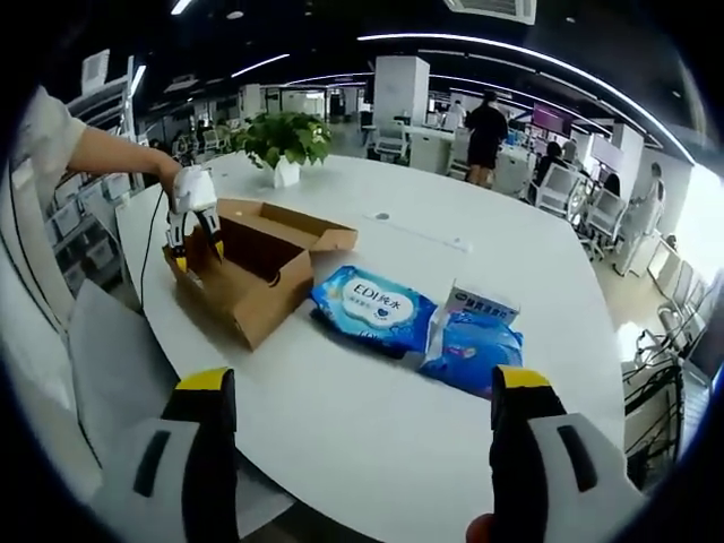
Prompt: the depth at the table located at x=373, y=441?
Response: 219 millimeters

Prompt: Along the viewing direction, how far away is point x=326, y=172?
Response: 988 millimeters

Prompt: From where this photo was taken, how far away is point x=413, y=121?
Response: 4544 millimeters

